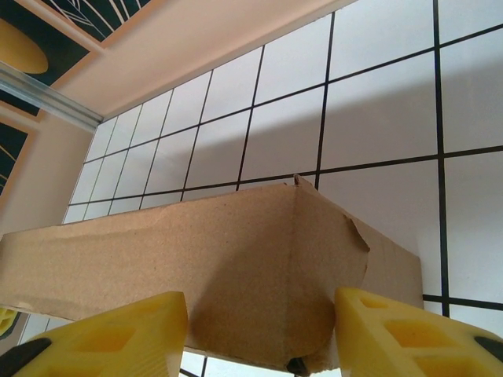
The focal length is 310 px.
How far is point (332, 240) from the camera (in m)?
0.10
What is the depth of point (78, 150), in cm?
75.0
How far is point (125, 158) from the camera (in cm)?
57.1
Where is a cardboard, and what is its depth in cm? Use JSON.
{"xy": [259, 258], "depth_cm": 8.9}
